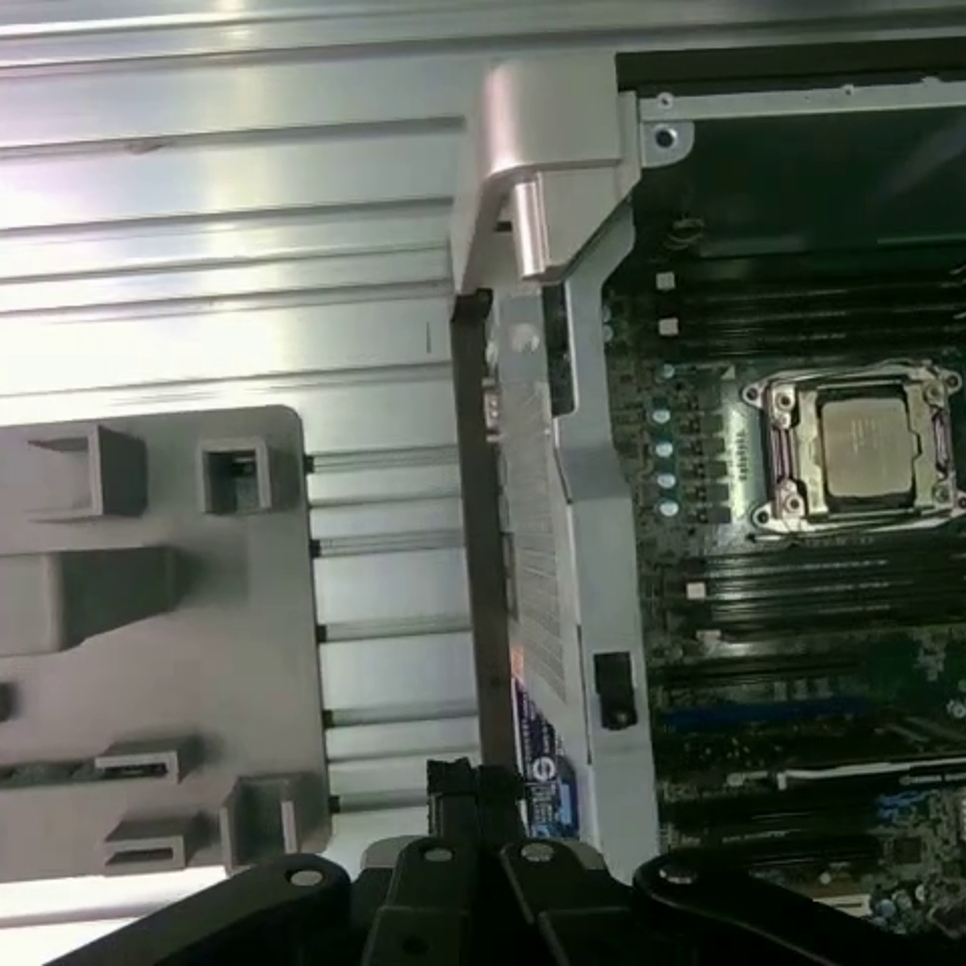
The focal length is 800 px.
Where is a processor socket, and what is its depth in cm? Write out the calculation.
Position in the image: (858, 437)
Edge pixels: (767, 455), (949, 442)
Size in the image = √((949 - 767)² + (455 - 442)²) = 182 px
True size ≈ 8.4 cm
Depth = focal length × true size / size in the image = 800 × 8.4 / 182 = 36.9 cm
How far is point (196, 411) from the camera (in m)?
0.369
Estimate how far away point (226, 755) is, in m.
0.362
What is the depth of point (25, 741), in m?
0.361
